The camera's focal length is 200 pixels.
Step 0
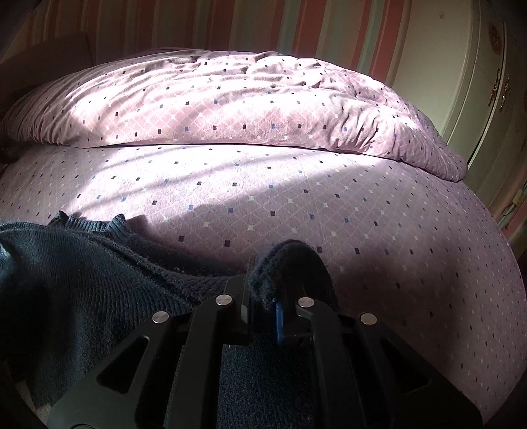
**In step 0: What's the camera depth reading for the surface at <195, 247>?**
20.8 centimeters

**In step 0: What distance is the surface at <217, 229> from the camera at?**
23.0 centimeters

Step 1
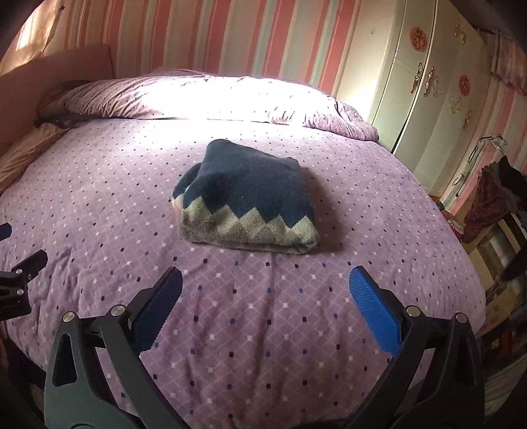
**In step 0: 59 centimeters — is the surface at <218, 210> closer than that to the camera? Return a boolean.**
true

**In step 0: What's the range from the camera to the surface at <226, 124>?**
33.9 centimeters

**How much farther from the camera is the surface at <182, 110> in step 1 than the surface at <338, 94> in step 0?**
36.7 centimeters

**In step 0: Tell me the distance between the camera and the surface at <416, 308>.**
17.9 centimeters

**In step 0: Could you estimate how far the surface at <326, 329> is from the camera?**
6.1 centimeters

